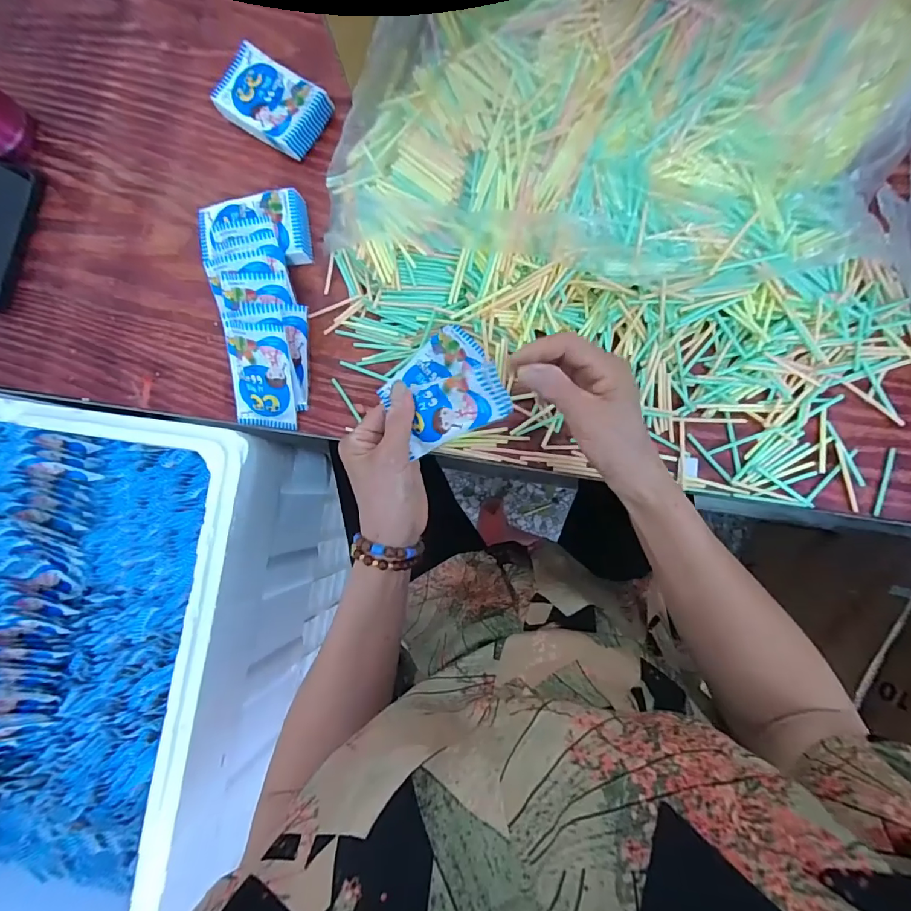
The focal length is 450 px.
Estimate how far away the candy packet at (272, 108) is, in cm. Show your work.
Edge pixels: (225, 71), (322, 134)
True size ≈ 12.2 cm
Size in pixels = √((322 - 225)² + (134 - 71)²) = 116 px
Depth = focal length × true size / size in pixels = 450 × 12.2 / 116 = 47.3 cm
